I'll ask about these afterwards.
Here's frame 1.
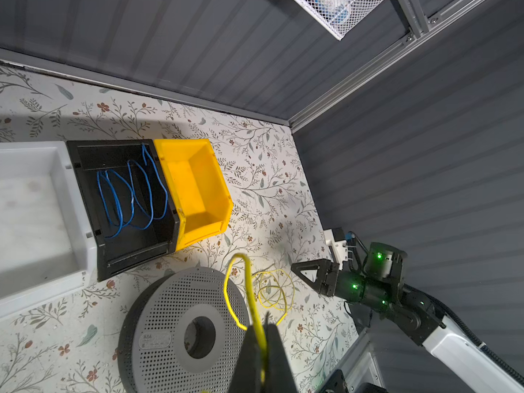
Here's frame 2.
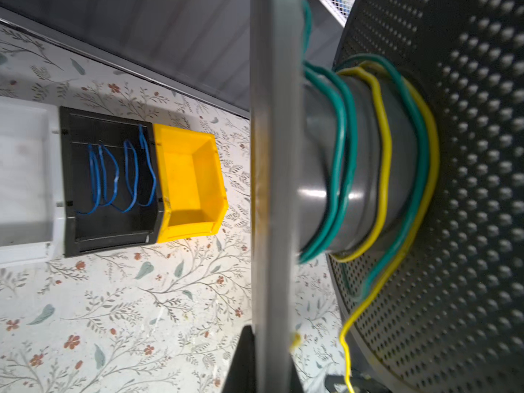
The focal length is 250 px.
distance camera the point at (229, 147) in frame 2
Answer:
Somewhere near 0.613 metres.
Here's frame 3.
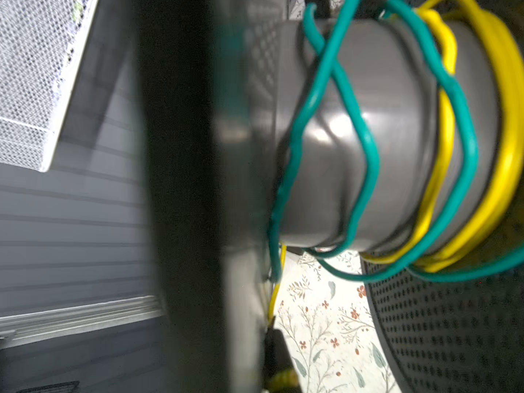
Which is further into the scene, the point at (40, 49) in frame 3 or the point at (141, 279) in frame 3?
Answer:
The point at (141, 279) in frame 3 is deeper.
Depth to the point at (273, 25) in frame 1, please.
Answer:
Close to 0.520 metres.
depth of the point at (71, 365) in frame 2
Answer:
Maybe 0.319 metres.
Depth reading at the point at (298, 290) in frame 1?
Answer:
Looks like 0.665 metres.
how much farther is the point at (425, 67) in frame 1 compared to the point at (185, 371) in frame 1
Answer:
Just about 0.325 metres.
